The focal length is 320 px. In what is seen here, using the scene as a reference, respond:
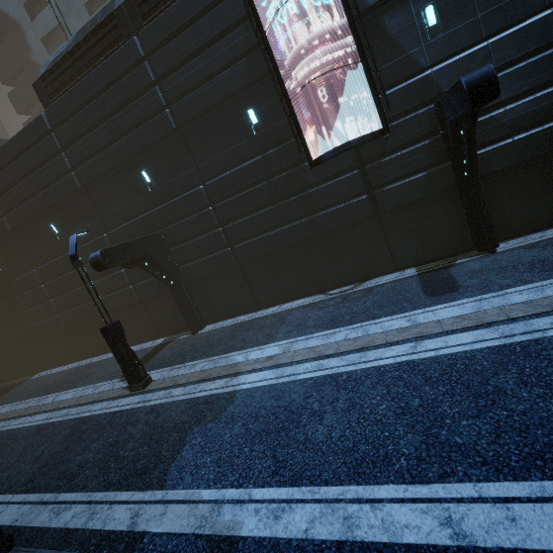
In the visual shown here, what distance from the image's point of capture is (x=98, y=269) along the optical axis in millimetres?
11280

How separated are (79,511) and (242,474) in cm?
357

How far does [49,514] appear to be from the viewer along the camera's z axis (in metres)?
6.54

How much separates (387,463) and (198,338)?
34.4ft

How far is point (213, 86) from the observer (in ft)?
37.6

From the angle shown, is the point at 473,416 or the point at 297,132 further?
the point at 297,132

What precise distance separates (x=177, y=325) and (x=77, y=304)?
624cm

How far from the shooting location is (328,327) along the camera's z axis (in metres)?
9.65

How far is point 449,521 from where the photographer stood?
3654 millimetres

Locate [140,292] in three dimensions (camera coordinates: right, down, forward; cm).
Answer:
(-677, 77, 1573)

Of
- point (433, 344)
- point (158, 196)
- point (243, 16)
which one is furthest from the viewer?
point (158, 196)

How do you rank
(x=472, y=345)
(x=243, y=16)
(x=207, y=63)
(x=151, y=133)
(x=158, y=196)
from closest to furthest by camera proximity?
(x=472, y=345), (x=243, y=16), (x=207, y=63), (x=151, y=133), (x=158, y=196)

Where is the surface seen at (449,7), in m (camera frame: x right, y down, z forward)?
(5.02, -7.81, 9.04)

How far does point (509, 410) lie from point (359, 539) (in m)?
2.79

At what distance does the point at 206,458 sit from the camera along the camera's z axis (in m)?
6.27

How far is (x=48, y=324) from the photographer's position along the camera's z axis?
18658 millimetres

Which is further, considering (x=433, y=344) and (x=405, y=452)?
(x=433, y=344)

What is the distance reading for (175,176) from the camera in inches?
525

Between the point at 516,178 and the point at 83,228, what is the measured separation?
18220 mm

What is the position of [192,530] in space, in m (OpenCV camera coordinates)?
(-1.27, 3.82, 4.86)

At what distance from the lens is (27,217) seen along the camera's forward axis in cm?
1637

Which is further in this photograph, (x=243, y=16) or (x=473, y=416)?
(x=243, y=16)

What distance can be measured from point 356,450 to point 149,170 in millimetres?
13163
